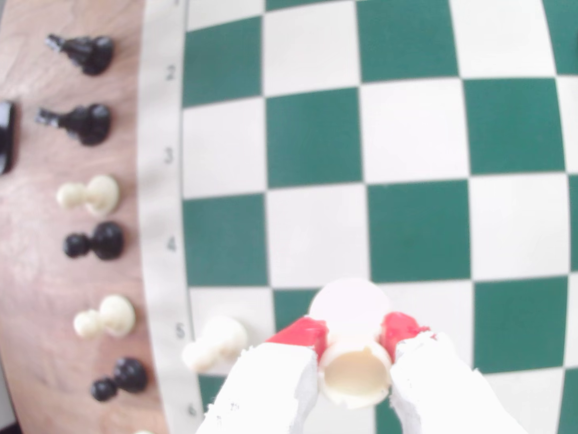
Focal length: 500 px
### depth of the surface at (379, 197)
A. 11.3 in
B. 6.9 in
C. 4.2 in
B. 6.9 in

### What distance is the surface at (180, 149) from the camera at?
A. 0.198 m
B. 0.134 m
A. 0.198 m

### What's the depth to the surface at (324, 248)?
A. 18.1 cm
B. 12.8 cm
A. 18.1 cm

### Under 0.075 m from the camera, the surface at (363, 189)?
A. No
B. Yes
A. No

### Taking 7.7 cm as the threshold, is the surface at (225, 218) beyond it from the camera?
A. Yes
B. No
A. Yes

